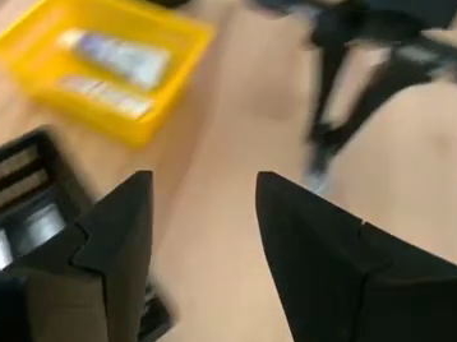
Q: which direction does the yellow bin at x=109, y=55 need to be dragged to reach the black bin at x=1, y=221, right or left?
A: left
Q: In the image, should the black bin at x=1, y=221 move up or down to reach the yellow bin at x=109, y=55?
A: up
